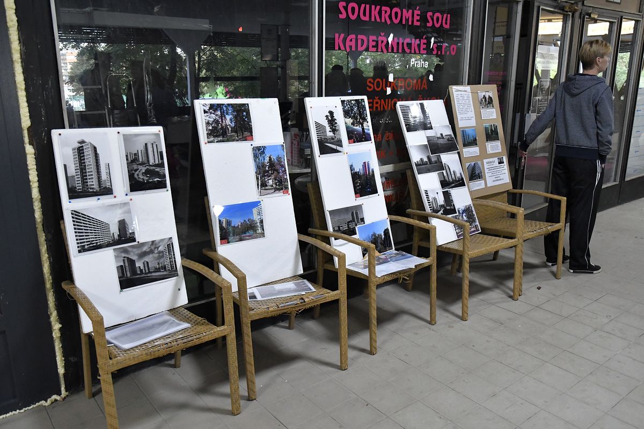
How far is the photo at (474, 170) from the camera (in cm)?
374.2
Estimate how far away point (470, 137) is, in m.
3.726
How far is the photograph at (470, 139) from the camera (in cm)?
372.9
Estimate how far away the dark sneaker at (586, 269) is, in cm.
400.5
